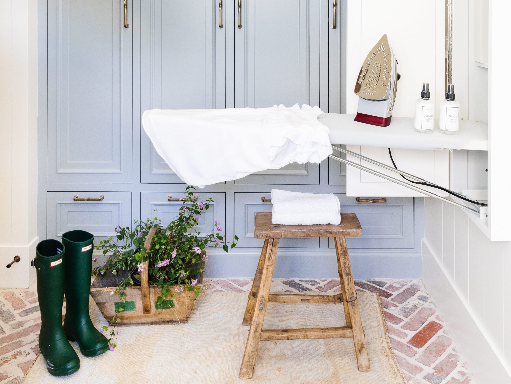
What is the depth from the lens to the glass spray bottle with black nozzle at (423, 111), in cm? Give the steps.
Opposite edges: (426, 82), (423, 132)
Real size across the line of sight ~ 18.1 cm
Size in the image = sqrt((426 - 423)**2 + (132 - 82)**2) = 50 px
Focal length ~ 420 px
Distance from the camera = focal length * real size / size in the image = 420 * 18.1 / 50 = 152.0 cm
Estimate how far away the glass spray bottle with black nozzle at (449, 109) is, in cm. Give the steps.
Opposite edges: (449, 84), (449, 134)
Real size across the line of sight ~ 17.8 cm
Size in the image = 134 - 84 = 50 px
Distance from the camera = focal length * real size / size in the image = 420 * 17.8 / 50 = 149.5 cm
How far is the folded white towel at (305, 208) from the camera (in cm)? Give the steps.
Opposite edges: (272, 207), (340, 207)
Real size across the line of sight ~ 27.7 cm
Size in the image = 340 - 272 = 68 px
Distance from the camera = focal length * real size / size in the image = 420 * 27.7 / 68 = 171.1 cm
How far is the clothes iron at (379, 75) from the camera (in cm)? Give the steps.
Opposite edges: (385, 34), (368, 123)
Real size across the line of sight ~ 34.4 cm
Size in the image = sqrt((385 - 368)**2 + (123 - 34)**2) = 91 px
Distance from the camera = focal length * real size / size in the image = 420 * 34.4 / 91 = 158.8 cm
